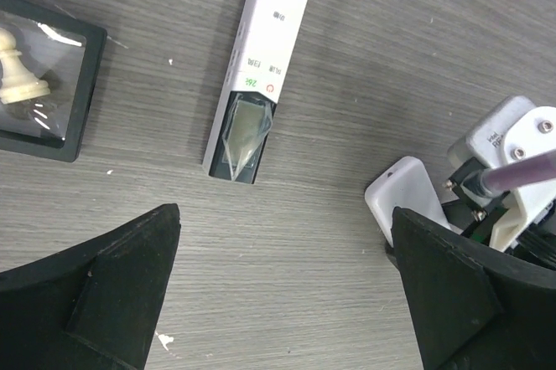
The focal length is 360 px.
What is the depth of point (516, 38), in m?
0.311
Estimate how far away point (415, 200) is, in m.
0.290
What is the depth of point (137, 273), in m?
0.109
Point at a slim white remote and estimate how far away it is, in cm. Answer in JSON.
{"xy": [259, 76], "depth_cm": 20.3}
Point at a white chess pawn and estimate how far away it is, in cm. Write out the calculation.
Location: (12, 69)
Edge pixels: (8, 32), (25, 99)
Span in the image = sqrt((25 - 8)^2 + (99 - 32)^2) = 69 px
True span ≈ 3.0 cm
Distance from the camera = focal length * true span / span in the image = 360 * 3.0 / 69 = 15.7 cm
